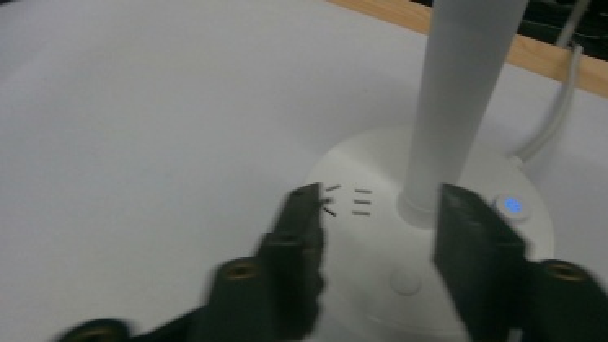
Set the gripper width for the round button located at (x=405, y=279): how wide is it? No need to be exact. 1 cm
